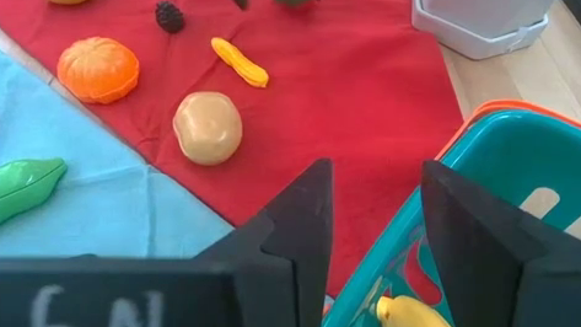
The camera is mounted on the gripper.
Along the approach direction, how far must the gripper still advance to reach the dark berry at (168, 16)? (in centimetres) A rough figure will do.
25
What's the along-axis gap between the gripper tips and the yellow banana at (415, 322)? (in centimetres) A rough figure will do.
5
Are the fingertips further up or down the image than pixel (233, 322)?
up
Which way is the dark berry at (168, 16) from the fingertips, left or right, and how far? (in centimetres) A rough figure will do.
left by 15
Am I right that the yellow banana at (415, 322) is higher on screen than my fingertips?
no
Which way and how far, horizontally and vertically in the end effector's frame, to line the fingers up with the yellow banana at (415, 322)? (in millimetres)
right by 30 and down by 107
